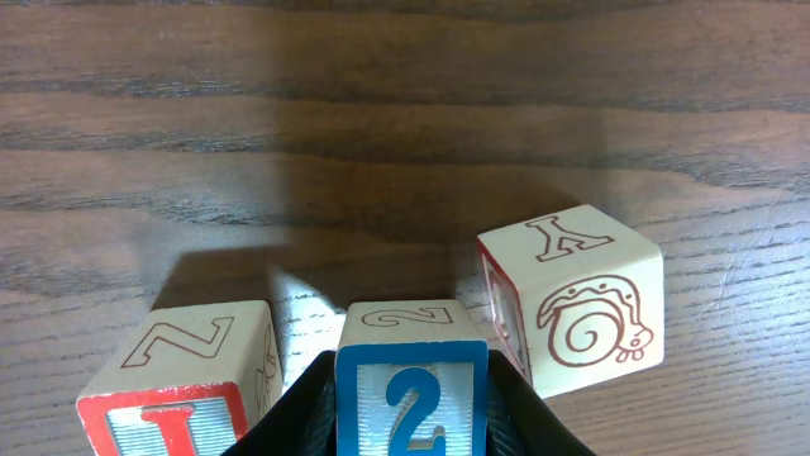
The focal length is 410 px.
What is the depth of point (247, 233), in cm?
9.8
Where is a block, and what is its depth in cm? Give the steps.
Pixel: (411, 348)
Endpoints: (336, 378), (486, 378)
Size in the image = 486 - 336 = 150 px
Real size: about 3.0 cm
Distance = focal length * real size / size in the image = 410 * 3.0 / 150 = 8.2 cm
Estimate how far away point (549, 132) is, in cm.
9.8
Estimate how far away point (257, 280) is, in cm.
10.2
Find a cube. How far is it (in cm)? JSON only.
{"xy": [572, 266], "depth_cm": 8.1}
